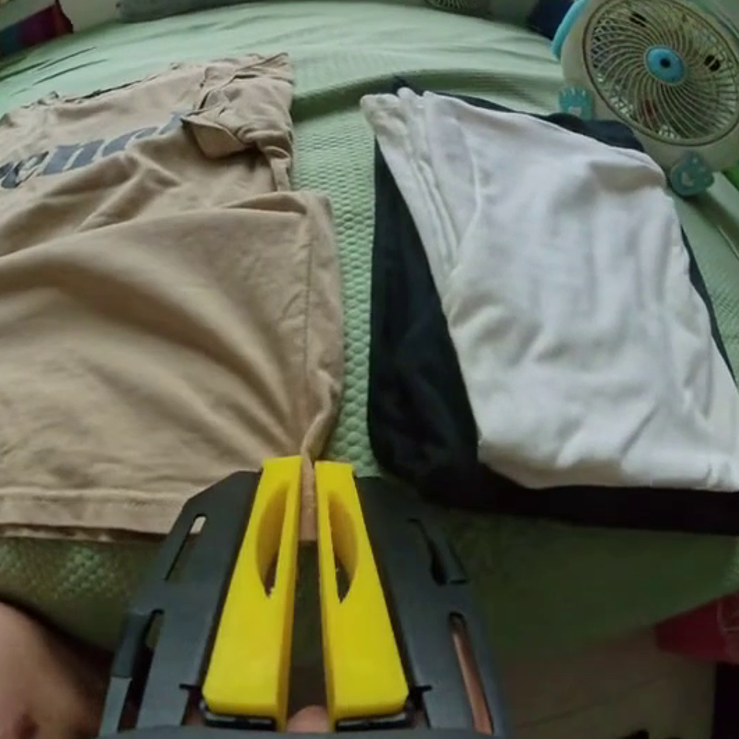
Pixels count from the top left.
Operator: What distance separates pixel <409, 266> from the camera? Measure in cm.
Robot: About 22.6 centimeters.
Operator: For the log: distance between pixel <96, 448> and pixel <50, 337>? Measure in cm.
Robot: About 9.2 centimeters.
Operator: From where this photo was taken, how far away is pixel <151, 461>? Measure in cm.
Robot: About 16.7 centimeters.
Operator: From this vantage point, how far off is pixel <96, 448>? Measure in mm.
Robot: About 166 millimeters.
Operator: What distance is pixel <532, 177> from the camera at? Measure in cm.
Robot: About 27.1 centimeters.
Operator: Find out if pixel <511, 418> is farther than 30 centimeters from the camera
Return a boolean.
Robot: False
